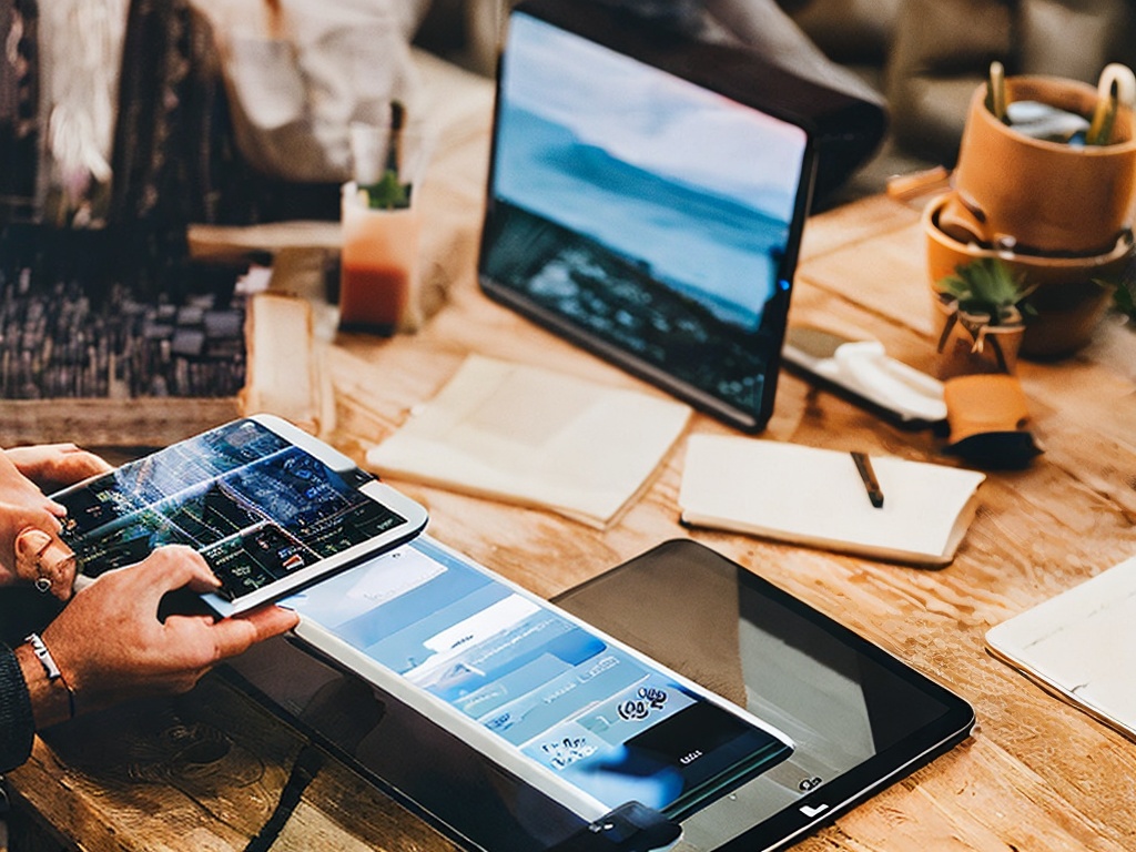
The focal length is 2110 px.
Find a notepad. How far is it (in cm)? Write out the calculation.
Location: (535, 439)
Endpoints: (372, 448), (671, 444)
Span in pixels = sqrt((671 - 372)^2 + (448 - 444)^2) = 299 px
Physical span ≈ 17.3 cm
Depth = focal length * physical span / span in pixels = 2110 * 17.3 / 299 = 122.1 cm
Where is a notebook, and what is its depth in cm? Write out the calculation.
Location: (829, 498)
Endpoints: (682, 477), (972, 518)
Span in pixels = sqrt((972 - 682)^2 + (518 - 477)^2) = 293 px
Physical span ≈ 16.3 cm
Depth = focal length * physical span / span in pixels = 2110 * 16.3 / 293 = 117.4 cm
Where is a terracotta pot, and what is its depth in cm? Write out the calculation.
Location: (1050, 280)
Endpoints: (927, 241), (1106, 310)
Span in pixels = sqrt((1106 - 927)^2 + (310 - 241)^2) = 192 px
Physical span ≈ 12.0 cm
Depth = focal length * physical span / span in pixels = 2110 * 12.0 / 192 = 131.9 cm
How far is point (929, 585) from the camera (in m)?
1.139
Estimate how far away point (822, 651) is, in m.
1.073
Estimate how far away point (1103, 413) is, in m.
1.299
